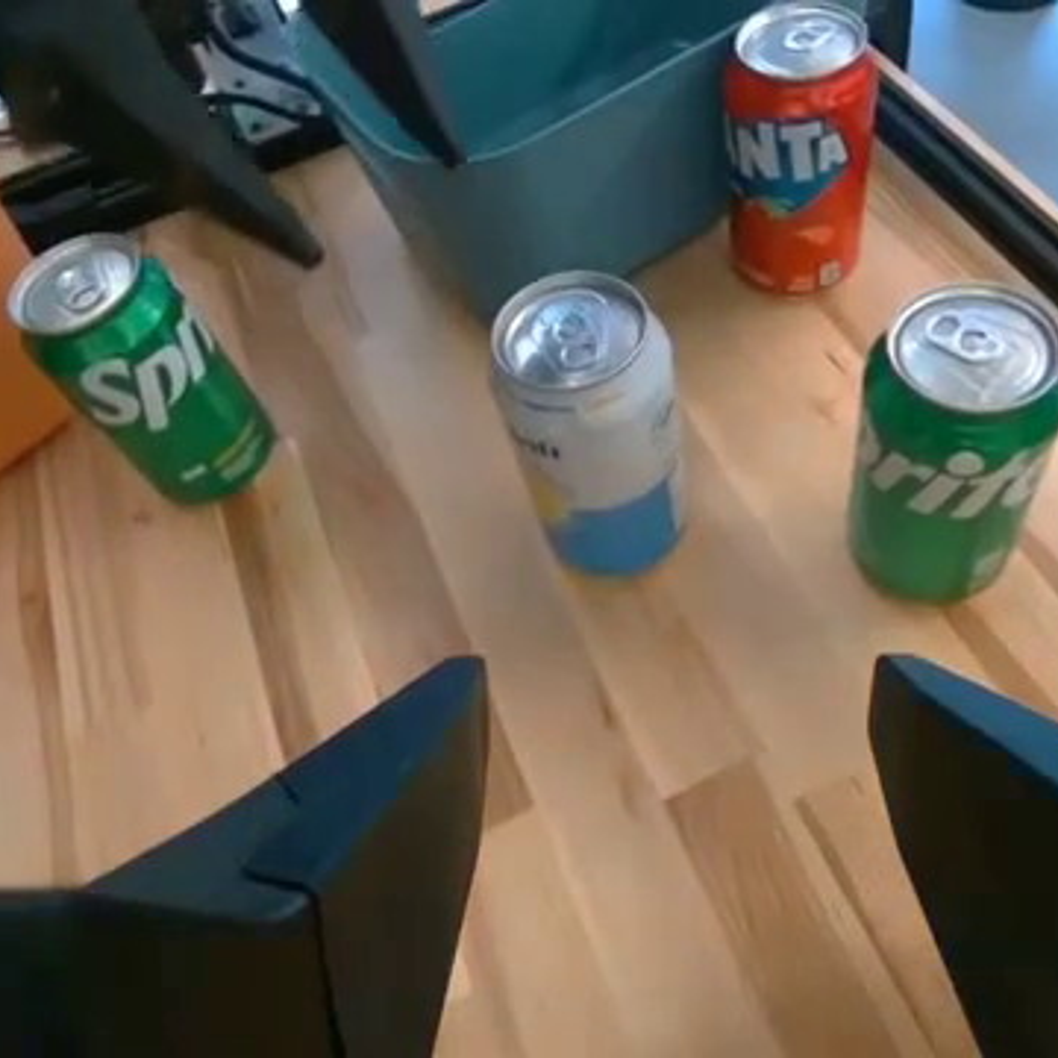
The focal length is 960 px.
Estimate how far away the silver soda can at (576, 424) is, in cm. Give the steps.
Physical size ≈ 6.0 cm
Endpoints: (510, 431), (677, 416)
Size in the image = √((677 - 510)² + (431 - 416)²) = 168 px
Distance from the camera = focal length × physical size / size in the image = 960 × 6.0 / 168 = 34.3 cm
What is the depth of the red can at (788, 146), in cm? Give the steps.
Physical size ≈ 6.1 cm
Endpoints: (730, 146), (871, 146)
Size in the image = 871 - 730 = 141 px
Distance from the camera = focal length × physical size / size in the image = 960 × 6.1 / 141 = 41.5 cm
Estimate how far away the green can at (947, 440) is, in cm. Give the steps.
Physical size ≈ 6.2 cm
Endpoints: (861, 406), (1041, 477)
Size in the image = √((1041 - 861)² + (477 - 406)²) = 193 px
Distance from the camera = focal length × physical size / size in the image = 960 × 6.2 / 193 = 30.8 cm
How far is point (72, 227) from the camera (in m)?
0.582
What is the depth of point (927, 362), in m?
0.299
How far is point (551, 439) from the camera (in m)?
0.330
